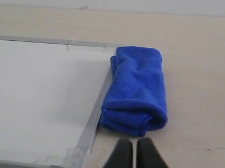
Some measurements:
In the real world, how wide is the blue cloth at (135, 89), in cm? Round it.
7 centimetres
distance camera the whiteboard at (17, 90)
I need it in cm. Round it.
43 centimetres
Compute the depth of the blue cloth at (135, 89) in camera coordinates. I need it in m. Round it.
0.38 metres
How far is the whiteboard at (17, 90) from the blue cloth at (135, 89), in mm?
181 millimetres
